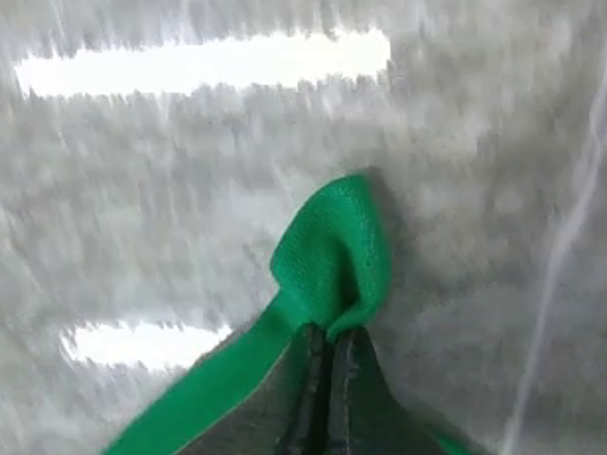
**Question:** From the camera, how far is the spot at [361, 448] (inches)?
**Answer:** The distance between the lens and the spot at [361, 448] is 3.3 in.

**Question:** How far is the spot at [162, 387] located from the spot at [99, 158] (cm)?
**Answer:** The spot at [99, 158] lies at a distance from the spot at [162, 387] of about 5.0 cm.

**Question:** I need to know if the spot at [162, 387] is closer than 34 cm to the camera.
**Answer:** yes

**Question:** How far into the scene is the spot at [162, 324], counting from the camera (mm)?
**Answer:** The spot at [162, 324] is at a depth of 162 mm.

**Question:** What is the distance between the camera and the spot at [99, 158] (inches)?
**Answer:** In this image, the depth of the spot at [99, 158] is roughly 6.1 in.

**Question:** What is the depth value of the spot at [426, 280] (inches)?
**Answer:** The distance from the camera to the spot at [426, 280] is 5.6 in.

